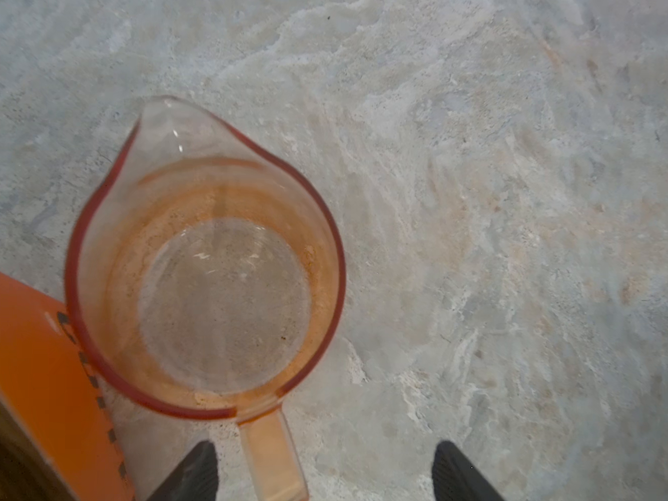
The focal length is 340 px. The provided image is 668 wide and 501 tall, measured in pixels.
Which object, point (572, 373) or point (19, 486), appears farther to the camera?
point (572, 373)

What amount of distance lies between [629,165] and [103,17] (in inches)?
15.24

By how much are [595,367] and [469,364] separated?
99mm

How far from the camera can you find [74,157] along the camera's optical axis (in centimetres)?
17.2

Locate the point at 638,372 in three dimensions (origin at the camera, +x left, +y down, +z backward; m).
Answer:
(-0.214, 0.081, -0.236)

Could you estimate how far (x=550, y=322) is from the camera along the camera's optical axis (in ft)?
0.741

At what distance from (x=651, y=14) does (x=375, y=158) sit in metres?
0.341

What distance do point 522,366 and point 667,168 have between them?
8.92 inches

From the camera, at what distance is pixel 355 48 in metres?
0.236

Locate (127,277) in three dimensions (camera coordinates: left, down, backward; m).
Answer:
(0.102, 0.013, -0.164)

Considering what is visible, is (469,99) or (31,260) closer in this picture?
(31,260)

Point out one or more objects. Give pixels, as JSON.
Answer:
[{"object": "orange glass pitcher", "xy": [205, 279]}, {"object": "orange filter box", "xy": [12, 332]}]

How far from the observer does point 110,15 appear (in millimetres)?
195

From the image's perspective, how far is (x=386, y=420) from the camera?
0.182m

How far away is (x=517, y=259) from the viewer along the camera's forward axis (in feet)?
0.757

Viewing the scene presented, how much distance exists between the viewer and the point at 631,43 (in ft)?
1.048

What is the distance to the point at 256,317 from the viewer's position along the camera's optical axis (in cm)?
17.7
